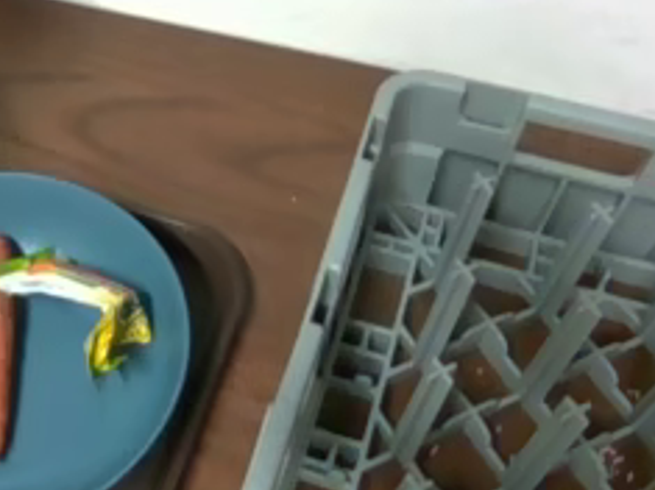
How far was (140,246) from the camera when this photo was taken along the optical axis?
458 millimetres

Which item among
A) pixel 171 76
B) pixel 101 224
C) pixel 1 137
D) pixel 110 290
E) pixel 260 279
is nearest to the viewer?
pixel 110 290

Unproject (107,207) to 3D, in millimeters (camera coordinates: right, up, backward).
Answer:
(-115, 20, -462)

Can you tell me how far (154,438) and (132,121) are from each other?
0.799ft

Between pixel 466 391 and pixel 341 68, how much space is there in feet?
0.808

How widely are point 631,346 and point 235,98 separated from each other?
0.273 m

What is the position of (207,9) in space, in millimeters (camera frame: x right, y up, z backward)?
(-82, 157, -614)

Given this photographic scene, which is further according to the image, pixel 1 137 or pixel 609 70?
pixel 609 70

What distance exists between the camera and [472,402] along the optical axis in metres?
0.470

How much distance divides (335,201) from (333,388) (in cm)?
13.1

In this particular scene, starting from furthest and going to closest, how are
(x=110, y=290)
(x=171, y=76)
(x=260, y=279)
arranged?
1. (x=171, y=76)
2. (x=260, y=279)
3. (x=110, y=290)

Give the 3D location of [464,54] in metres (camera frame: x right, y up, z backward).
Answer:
(0.080, 0.118, -0.607)

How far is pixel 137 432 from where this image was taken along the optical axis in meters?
0.416

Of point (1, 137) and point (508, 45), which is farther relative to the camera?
point (508, 45)

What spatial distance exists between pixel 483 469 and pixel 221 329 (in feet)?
0.482

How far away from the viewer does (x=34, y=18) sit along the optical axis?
615 mm

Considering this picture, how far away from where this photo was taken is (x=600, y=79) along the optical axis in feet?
1.977

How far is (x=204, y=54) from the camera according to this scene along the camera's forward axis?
613 millimetres

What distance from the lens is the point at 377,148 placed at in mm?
454

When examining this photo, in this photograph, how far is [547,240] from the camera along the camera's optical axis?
20.71 inches

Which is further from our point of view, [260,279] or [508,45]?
[508,45]

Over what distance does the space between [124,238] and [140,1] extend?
0.224m

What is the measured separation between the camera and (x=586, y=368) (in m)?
0.482
